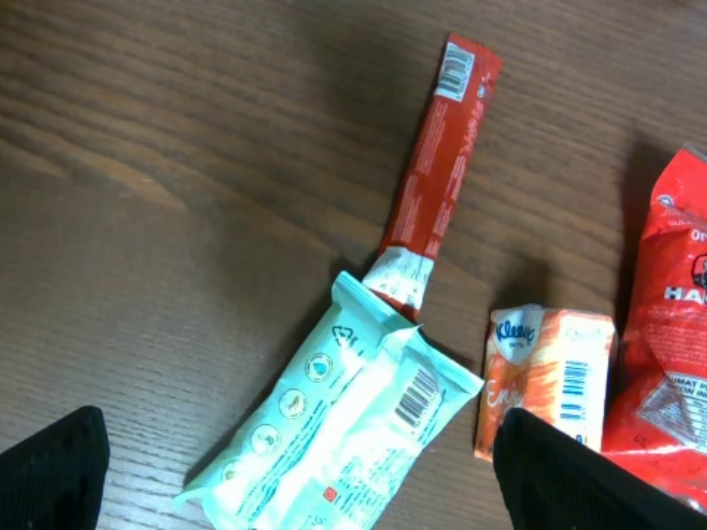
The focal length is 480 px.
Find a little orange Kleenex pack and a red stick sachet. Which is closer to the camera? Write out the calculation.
Little orange Kleenex pack: at (545, 376), depth ≈ 19.4 cm
Red stick sachet: at (430, 162), depth ≈ 23.9 cm
Depths: 19.4 < 23.9
Answer: little orange Kleenex pack
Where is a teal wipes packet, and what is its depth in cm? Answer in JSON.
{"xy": [338, 405], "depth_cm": 21.0}
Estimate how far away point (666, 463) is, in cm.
20.6
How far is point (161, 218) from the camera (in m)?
0.234
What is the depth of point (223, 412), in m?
0.228
